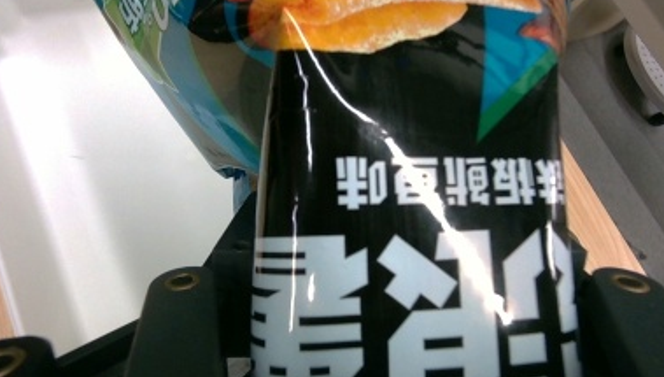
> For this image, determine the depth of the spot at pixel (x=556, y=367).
6.2 centimetres
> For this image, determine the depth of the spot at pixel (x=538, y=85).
6.4 centimetres
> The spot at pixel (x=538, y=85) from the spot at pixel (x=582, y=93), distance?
168.5 centimetres
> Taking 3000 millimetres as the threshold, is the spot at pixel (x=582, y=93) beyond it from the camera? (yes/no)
No
